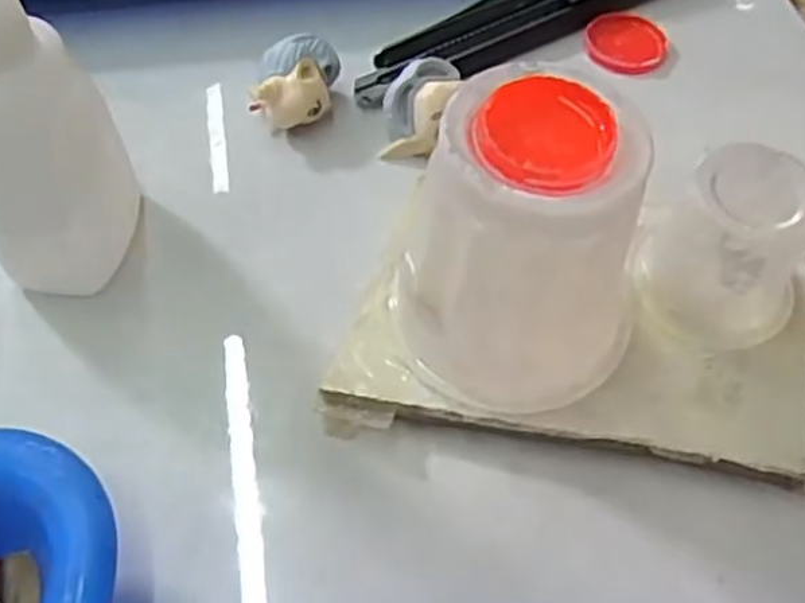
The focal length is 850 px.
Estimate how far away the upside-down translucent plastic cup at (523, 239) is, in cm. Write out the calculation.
Opposite edges: (525, 62), (525, 413)
Real size ≈ 7.4 cm
Size in pixels = 413 - 62 = 351 px
Depth = focal length * real size / size in pixels = 850 * 7.4 / 351 = 17.9 cm
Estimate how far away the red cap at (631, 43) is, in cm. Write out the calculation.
Opposite edges: (584, 44), (669, 44)
Real size ≈ 2.8 cm
Size in pixels = 669 - 584 = 85 px
Depth = focal length * real size / size in pixels = 850 * 2.8 / 85 = 28.0 cm
